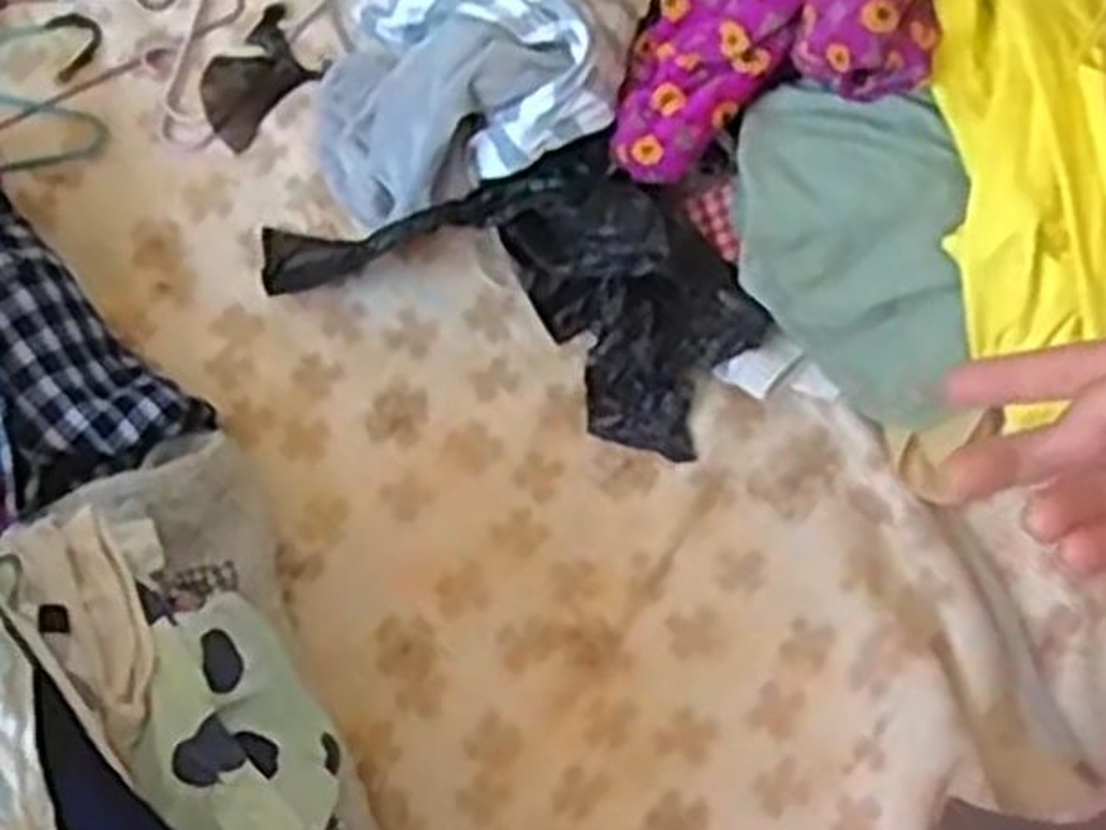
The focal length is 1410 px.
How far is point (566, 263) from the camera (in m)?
0.799
